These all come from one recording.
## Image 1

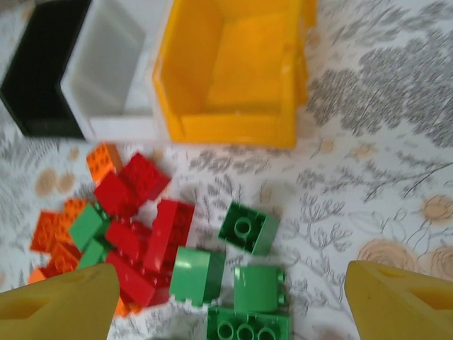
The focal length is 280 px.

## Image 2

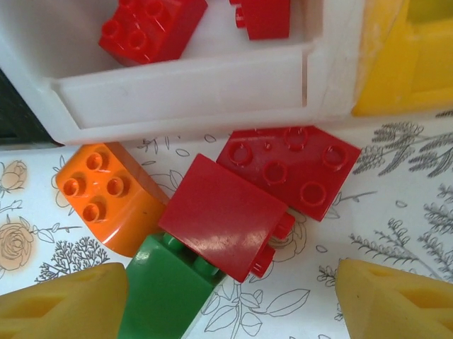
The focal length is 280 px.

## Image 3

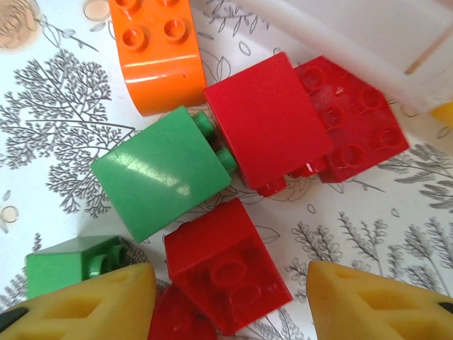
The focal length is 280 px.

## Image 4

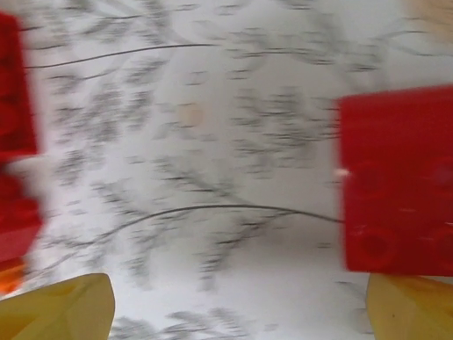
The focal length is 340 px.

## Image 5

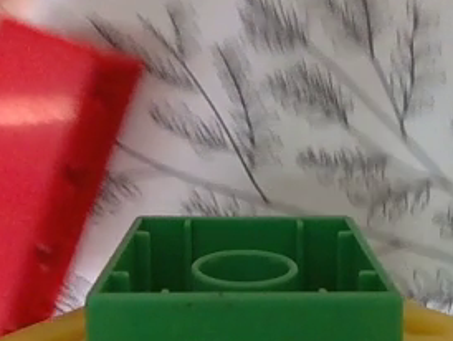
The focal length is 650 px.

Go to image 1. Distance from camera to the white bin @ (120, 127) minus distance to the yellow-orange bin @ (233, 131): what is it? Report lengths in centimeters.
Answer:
approx. 5.1 cm
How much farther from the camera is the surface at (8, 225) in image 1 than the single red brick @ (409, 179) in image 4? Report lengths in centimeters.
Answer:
29.6 cm
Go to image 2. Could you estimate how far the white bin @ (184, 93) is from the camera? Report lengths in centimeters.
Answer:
approx. 9.9 cm
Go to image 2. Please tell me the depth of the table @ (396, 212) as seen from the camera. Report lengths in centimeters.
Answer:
approx. 11.4 cm
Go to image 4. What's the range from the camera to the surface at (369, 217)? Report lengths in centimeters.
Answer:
approx. 8.5 cm
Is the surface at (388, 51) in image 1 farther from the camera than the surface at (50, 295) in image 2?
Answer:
yep
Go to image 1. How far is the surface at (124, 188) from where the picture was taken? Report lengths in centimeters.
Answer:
approx. 27.5 cm
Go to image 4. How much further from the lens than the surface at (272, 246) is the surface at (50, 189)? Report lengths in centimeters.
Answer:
approx. 3.9 cm
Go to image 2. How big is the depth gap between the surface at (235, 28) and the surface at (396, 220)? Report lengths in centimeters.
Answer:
approx. 2.5 cm
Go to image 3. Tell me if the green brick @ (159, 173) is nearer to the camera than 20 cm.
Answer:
yep
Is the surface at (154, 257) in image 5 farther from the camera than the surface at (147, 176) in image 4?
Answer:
nope
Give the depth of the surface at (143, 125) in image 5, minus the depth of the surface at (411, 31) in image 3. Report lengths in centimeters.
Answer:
4.8 cm
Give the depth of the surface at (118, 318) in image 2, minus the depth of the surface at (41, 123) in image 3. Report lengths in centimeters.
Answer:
-3.8 cm
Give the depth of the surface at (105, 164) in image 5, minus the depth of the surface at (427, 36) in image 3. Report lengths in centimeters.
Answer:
4.8 cm
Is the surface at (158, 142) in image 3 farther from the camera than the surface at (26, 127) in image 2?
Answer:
nope
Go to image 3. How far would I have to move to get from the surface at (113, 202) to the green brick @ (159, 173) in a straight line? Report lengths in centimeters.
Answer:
approx. 1.8 cm
